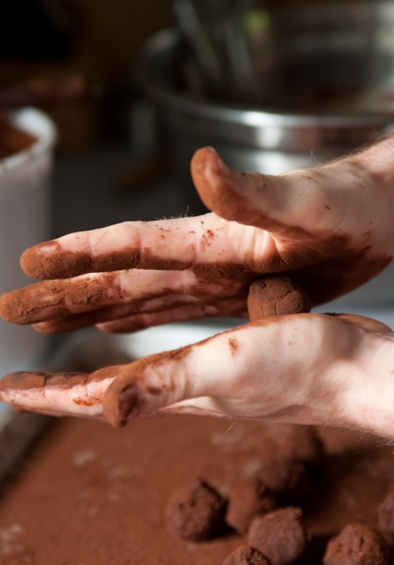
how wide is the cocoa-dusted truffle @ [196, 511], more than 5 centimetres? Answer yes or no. No.
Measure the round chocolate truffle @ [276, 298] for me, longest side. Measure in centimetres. 2.4 centimetres.
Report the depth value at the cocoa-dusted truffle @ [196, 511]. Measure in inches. 19.0 inches.
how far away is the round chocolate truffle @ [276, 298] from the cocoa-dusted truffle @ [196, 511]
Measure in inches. 4.3 inches.
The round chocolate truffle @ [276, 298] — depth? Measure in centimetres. 43.7 centimetres.
